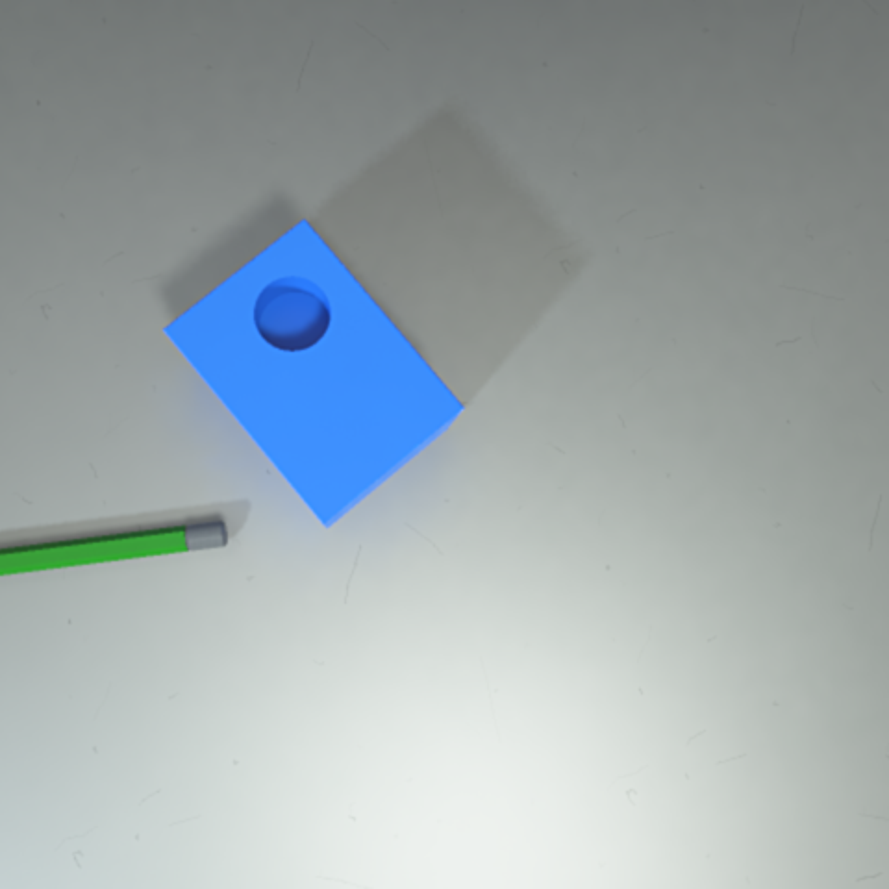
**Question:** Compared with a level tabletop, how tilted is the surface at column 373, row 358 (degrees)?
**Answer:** Around 0 degrees

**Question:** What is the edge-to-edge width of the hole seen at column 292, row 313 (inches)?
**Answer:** Around 0.9 in

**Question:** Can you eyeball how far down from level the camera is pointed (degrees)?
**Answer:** Around 81 degrees

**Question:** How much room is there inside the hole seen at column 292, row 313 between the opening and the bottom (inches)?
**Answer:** Around 0.7 in

